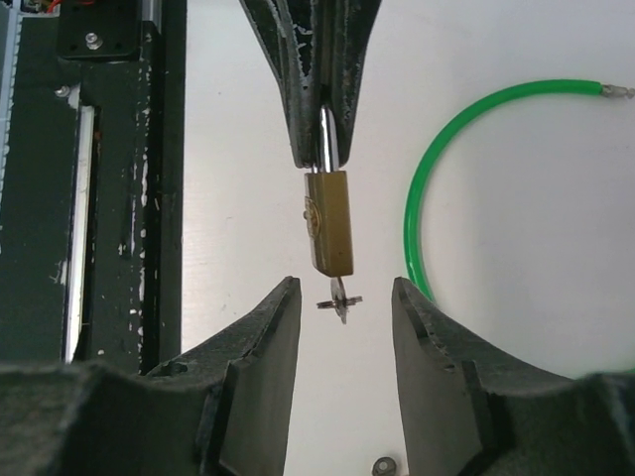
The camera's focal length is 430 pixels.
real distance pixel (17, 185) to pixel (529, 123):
45.5 cm
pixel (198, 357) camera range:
8.3 cm
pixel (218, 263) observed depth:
36.6 cm
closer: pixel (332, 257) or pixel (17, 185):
pixel (332, 257)
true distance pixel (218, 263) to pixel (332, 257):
25.3 cm
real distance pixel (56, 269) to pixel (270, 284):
17.4 cm
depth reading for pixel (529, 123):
38.4 cm
